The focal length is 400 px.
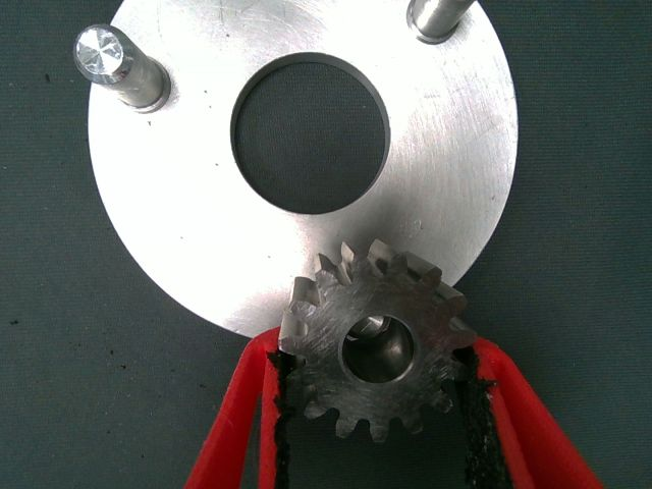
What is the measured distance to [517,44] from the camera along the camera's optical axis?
0.134 m

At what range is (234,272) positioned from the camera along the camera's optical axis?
0.127 m

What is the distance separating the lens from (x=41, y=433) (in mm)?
133

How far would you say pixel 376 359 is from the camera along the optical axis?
0.288 ft

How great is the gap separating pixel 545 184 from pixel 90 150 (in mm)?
154

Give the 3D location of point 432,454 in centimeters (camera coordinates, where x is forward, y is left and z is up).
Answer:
(14.5, -3.7, -7.6)

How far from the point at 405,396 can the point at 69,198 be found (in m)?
0.118

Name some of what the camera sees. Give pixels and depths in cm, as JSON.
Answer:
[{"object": "planetary gear", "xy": [326, 336], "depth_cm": 8.0}, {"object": "shiny carrier disc", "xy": [447, 173], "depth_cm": 12.9}]

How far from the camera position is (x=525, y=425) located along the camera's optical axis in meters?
0.071

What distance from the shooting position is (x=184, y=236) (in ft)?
0.408

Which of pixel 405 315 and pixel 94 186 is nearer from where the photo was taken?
pixel 405 315

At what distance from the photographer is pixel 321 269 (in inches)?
3.14

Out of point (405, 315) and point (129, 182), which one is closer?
point (405, 315)

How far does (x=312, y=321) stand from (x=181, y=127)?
7.8 cm

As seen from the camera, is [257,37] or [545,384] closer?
[257,37]

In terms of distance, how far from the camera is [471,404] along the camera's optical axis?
80 millimetres

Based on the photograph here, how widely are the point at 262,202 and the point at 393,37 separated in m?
0.066

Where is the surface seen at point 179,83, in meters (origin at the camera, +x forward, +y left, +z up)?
(0.119, 0.046, 0.050)
